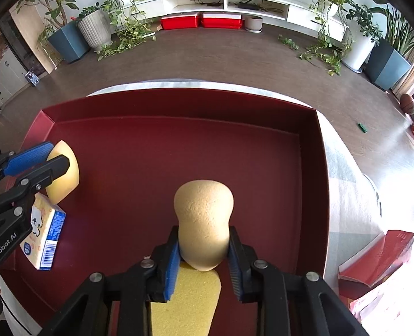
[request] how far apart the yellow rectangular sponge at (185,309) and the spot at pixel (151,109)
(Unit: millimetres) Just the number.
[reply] 177
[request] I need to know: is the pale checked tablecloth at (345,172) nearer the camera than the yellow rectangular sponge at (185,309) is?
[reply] No
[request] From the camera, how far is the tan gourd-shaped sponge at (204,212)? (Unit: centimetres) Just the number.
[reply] 9.7
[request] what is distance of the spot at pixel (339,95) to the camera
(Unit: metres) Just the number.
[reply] 0.842
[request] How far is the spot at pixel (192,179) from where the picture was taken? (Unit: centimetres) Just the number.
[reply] 14.7
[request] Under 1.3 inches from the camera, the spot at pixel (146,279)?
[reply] No
